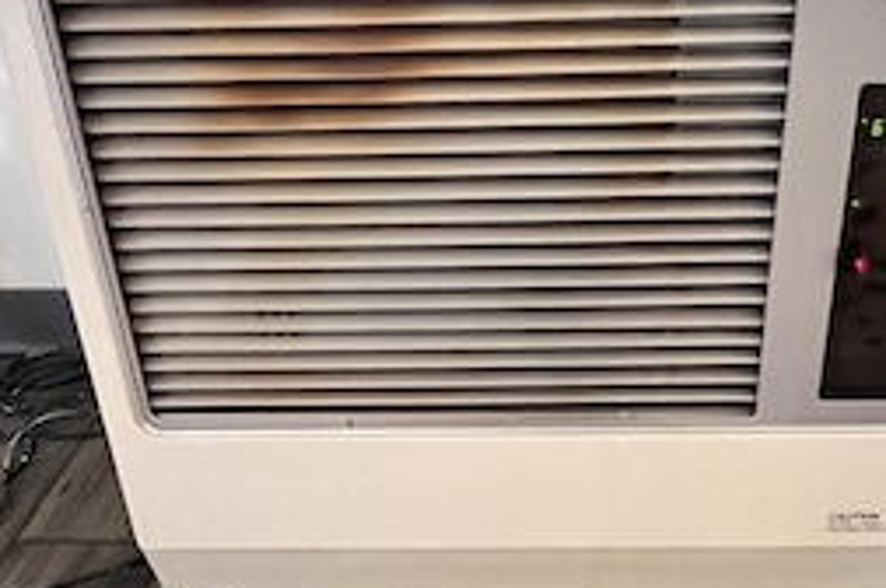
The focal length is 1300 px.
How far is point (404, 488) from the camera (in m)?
1.067
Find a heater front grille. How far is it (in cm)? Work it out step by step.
Pixel: (432, 166)
Edges: (82, 138), (775, 180)
Apparent size = √((775 - 82)² + (180 - 138)²) = 694 px
True size ≈ 50.8 cm
Depth = focal length · true size / apparent size = 1300 · 50.8 / 694 = 95.2 cm
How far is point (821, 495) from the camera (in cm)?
107.0
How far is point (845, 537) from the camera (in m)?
1.088
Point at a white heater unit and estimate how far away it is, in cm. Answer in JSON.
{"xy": [551, 201], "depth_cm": 96.1}
